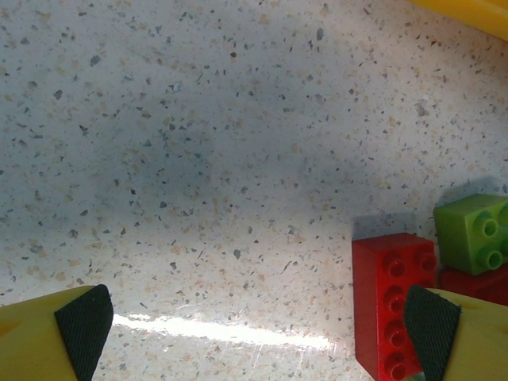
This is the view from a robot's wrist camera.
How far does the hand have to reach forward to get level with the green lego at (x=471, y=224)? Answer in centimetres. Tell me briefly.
Approx. 5.7 cm.

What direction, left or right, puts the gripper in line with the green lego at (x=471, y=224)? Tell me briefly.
From what I can see, right.

